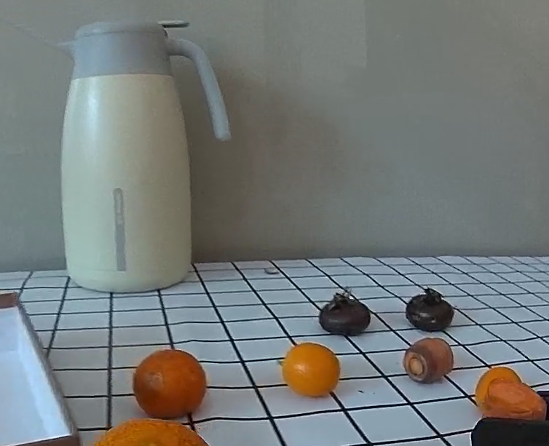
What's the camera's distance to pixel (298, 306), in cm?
50.5 cm

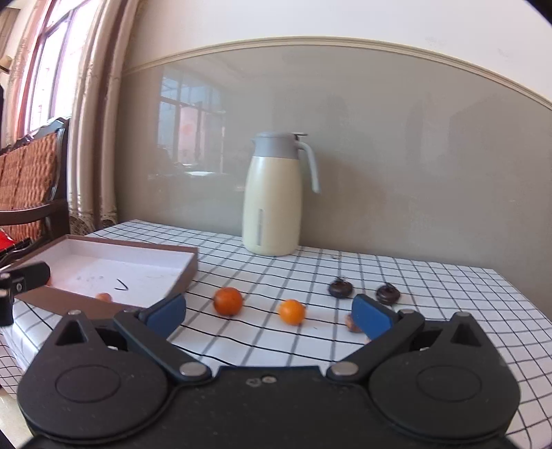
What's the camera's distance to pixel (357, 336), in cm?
31.1 cm

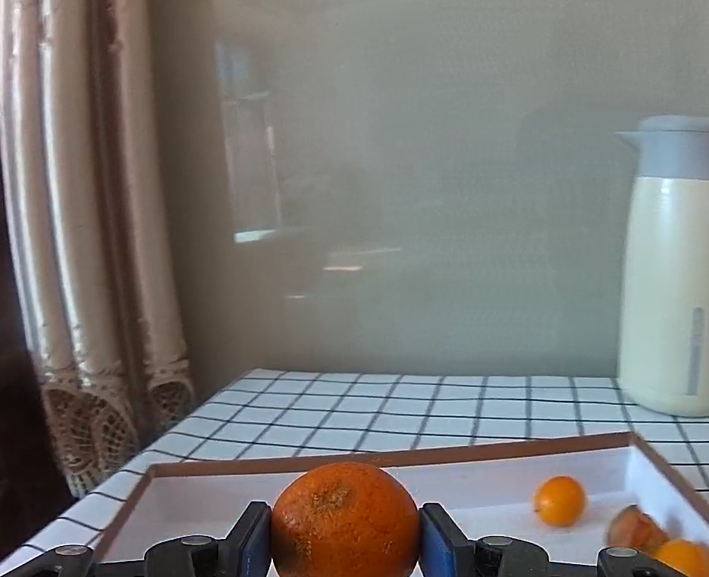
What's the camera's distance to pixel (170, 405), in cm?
67.8 cm

